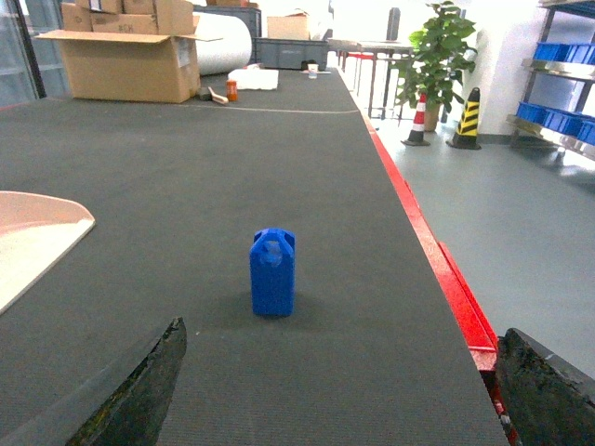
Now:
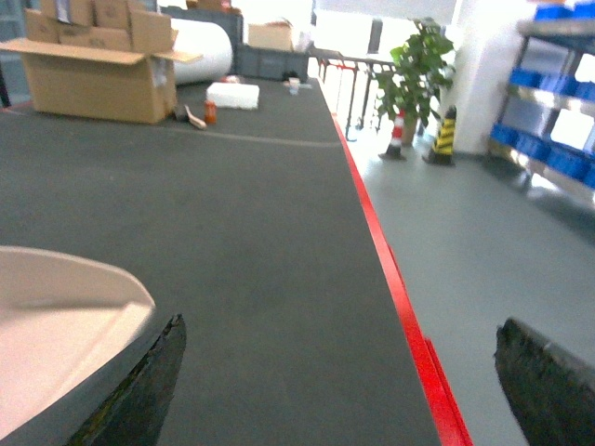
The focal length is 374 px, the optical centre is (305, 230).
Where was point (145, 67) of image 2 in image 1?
[169, 46]
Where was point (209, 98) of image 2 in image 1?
[231, 79]
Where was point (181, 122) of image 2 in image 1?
[205, 100]
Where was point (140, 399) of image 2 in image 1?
on the gripper
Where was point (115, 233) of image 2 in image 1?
[147, 175]
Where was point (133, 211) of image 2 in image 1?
[162, 161]
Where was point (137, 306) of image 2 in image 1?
moved
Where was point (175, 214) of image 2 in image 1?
[200, 162]
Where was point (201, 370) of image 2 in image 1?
[225, 259]
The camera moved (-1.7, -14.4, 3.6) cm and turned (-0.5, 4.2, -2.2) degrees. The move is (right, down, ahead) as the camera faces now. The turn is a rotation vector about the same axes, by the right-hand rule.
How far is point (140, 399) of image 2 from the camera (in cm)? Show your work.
Same point in image 1: it moves with the camera, so can't triangulate
Depth by eye ~ 7.6 cm
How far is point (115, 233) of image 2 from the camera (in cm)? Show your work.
Same point in image 1: (147, 175)
Lens distortion: small
Without the rotation = (147, 175) rotated by (0.5, -4.2, 2.2) degrees = (116, 163)
Disparity in y = 163 - 233 = -70 px
Pixels from centre = 163 - 230 = -67 px
Depth = (focal length * move down - pixels from centre * move ahead) / disparity = (374 * (-14.4) - (-67) * 3.6) / (-70) = (-5385.6 - (-241.2)) / (-70) = -5144.4 / (-70) = 73.5 cm
